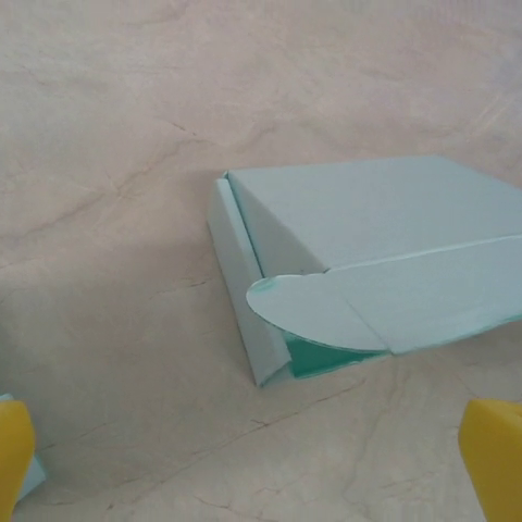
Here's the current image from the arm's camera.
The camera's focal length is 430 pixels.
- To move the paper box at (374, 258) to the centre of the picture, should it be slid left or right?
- left
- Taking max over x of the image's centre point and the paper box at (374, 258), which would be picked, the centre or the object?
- the object
